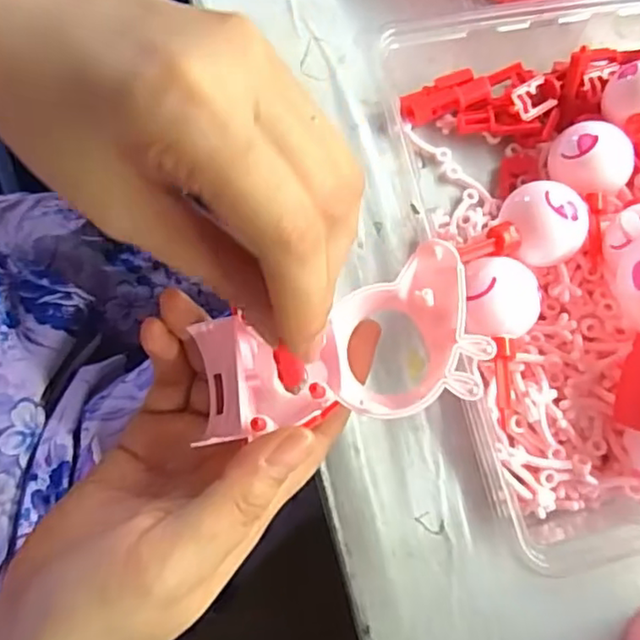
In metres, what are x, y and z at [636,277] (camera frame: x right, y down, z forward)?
(0.116, -0.016, 0.220)

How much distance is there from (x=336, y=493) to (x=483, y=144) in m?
0.17

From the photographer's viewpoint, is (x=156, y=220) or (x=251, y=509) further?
(x=251, y=509)

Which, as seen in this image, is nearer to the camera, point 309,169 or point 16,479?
point 309,169

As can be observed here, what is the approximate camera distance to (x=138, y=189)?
0.525 feet

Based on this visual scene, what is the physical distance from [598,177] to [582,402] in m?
0.09

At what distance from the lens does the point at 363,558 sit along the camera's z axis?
251 mm

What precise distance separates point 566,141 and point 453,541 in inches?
6.83

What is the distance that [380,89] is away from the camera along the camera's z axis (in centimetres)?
29.2

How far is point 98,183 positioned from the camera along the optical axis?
0.525 ft

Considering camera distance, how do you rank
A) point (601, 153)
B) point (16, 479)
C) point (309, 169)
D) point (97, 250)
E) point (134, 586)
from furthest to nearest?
point (97, 250)
point (16, 479)
point (601, 153)
point (134, 586)
point (309, 169)

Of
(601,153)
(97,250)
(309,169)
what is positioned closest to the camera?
(309,169)

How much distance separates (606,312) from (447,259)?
0.09 meters

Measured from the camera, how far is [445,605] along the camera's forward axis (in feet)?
0.82

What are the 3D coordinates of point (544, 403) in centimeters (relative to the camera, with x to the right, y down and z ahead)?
(8.8, 3.1, 24.2)

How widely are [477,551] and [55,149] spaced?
0.21 metres

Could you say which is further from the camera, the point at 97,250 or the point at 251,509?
the point at 97,250

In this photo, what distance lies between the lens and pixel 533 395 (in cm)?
24.3

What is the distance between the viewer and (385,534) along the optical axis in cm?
25.4

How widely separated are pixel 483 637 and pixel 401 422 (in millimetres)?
86

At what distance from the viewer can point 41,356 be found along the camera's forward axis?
0.40m

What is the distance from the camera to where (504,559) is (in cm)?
25.5

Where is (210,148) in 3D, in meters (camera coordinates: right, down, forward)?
(-0.024, -0.039, 0.137)
